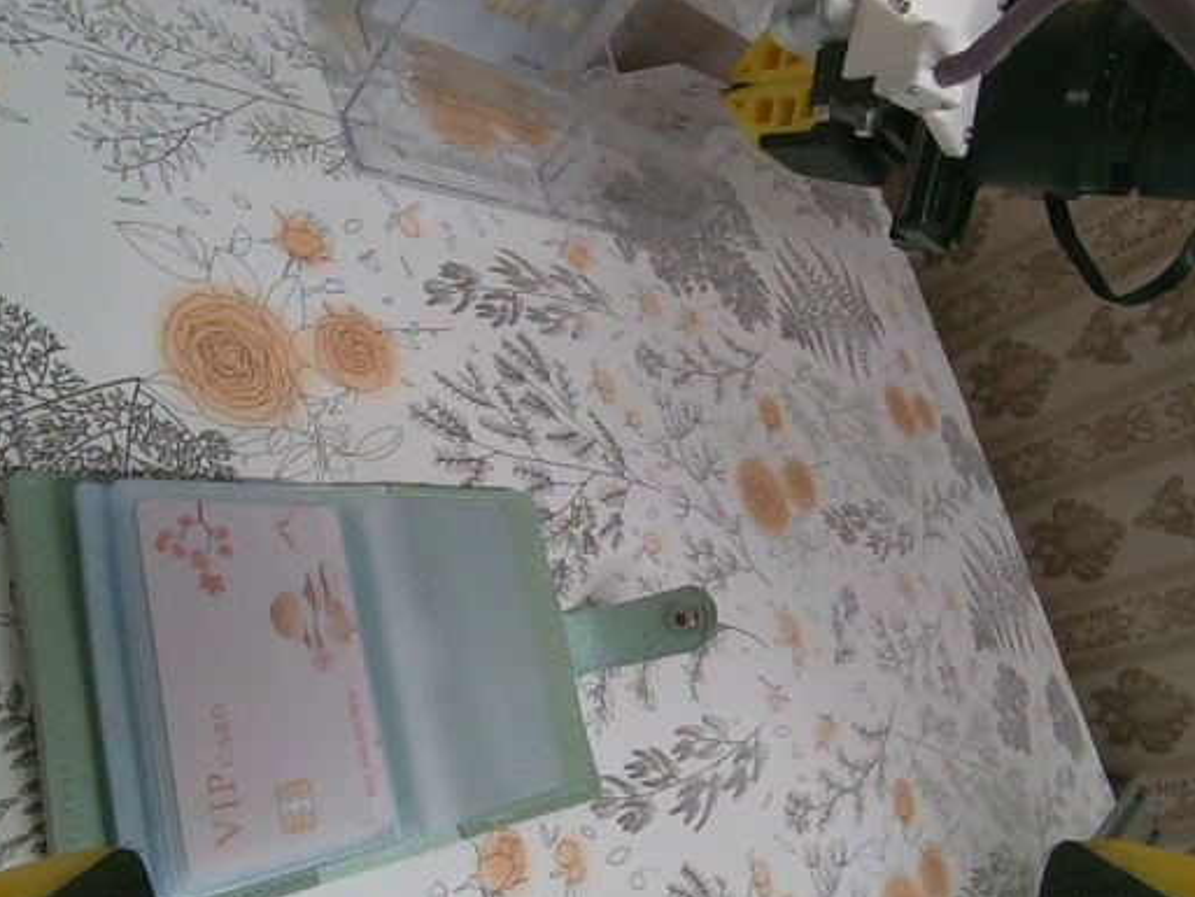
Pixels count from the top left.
**Question:** Would you mind estimating how wide the pale pink VIP credit card seen at x=271, y=718 is?
**Answer:** Probably around 5.1 cm.

**Question:** Camera distance of the card holder seen at x=446, y=683?
**Answer:** Around 25.8 cm.

**Question:** Give the depth of the pale pink VIP credit card seen at x=271, y=718 relative to the camera.
**Answer:** Maybe 21.6 cm.

**Question:** Please estimate the real-world length of the pale pink VIP credit card seen at x=271, y=718, taking its longest visible dimension.
**Answer:** It measures roughly 8.8 cm.

